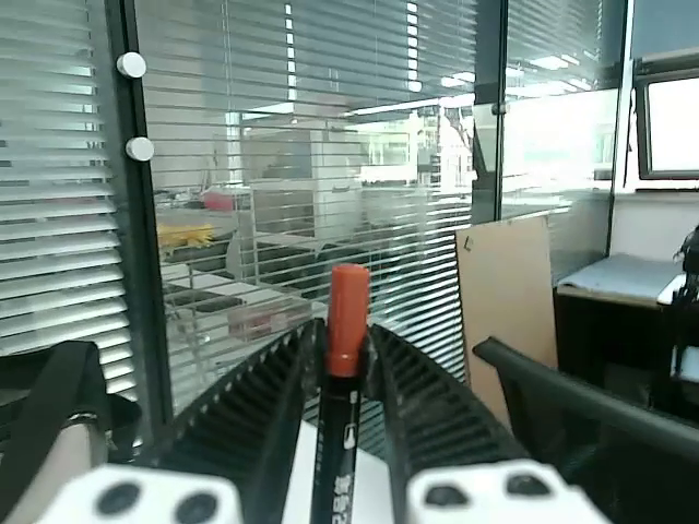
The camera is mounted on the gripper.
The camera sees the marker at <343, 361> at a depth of 13.2 centimeters.
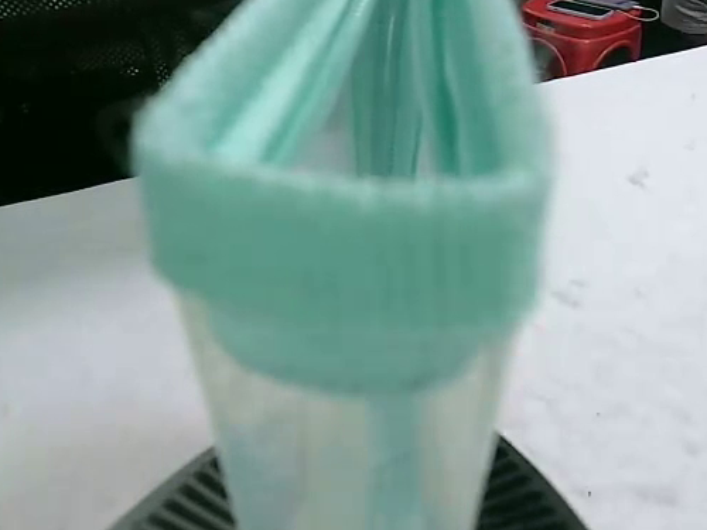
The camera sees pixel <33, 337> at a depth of 34.0 centimeters.
